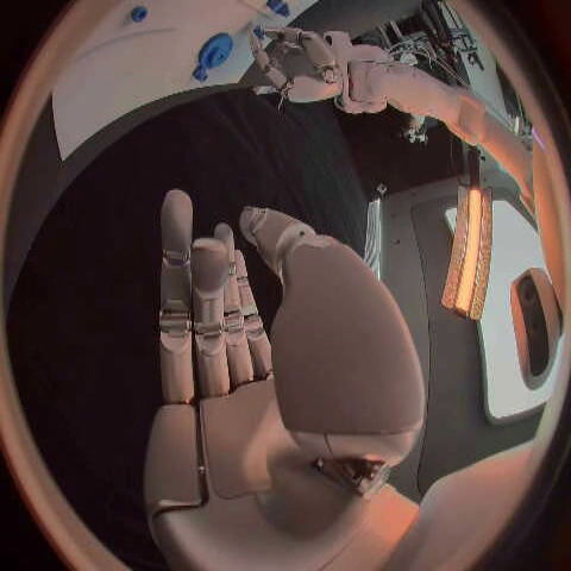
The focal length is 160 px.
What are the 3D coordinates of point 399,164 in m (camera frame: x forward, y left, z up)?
(1.861, -1.864, 1.517)

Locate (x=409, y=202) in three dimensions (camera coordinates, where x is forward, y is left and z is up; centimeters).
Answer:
(187.3, -197.2, 100.2)

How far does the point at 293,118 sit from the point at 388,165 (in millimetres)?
1995

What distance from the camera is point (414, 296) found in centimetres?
133.8

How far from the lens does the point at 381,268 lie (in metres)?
1.805

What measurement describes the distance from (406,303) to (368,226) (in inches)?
51.30

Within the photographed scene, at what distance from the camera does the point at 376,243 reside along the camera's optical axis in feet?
6.692

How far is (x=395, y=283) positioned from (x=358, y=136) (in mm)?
1802

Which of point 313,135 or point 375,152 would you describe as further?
point 375,152

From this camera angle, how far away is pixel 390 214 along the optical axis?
6.769ft

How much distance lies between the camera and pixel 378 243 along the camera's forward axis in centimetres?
200.5

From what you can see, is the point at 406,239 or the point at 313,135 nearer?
the point at 313,135

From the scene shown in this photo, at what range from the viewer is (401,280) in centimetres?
153.0

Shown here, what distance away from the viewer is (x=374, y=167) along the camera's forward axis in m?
2.082

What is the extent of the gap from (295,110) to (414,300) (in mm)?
1804

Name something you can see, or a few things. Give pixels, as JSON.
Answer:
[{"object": "dark counter", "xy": [108, 238]}, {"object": "board", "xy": [119, 83]}]

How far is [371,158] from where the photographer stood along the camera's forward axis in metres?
2.005
